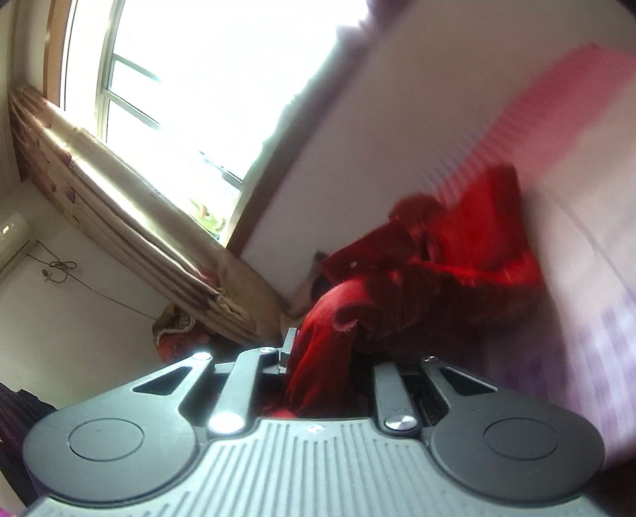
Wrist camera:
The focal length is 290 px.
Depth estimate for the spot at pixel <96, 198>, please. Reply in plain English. 102.1 centimeters from the camera.
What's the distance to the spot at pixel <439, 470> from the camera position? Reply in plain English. Roughly 4.2 centimeters from the viewpoint.
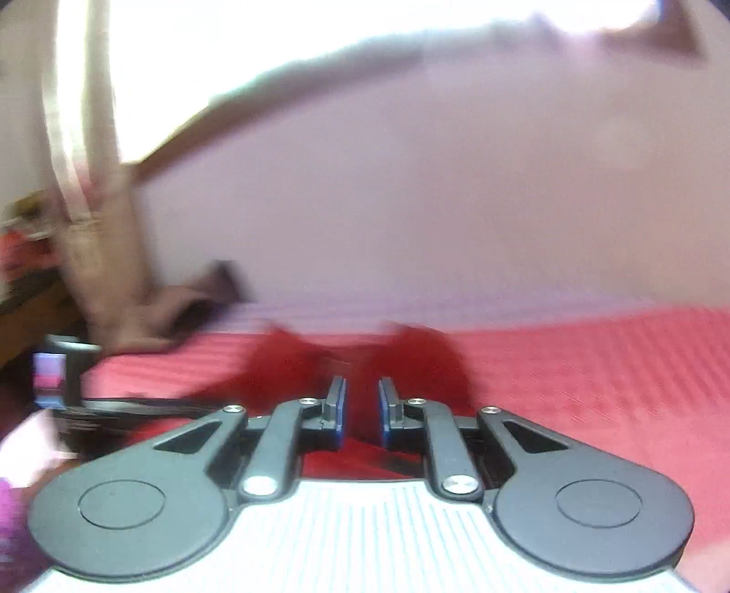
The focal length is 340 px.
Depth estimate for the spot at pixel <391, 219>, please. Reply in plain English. 42.7 centimeters from the camera.
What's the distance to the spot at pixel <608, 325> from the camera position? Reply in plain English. Roughly 31.3 centimeters from the viewpoint.
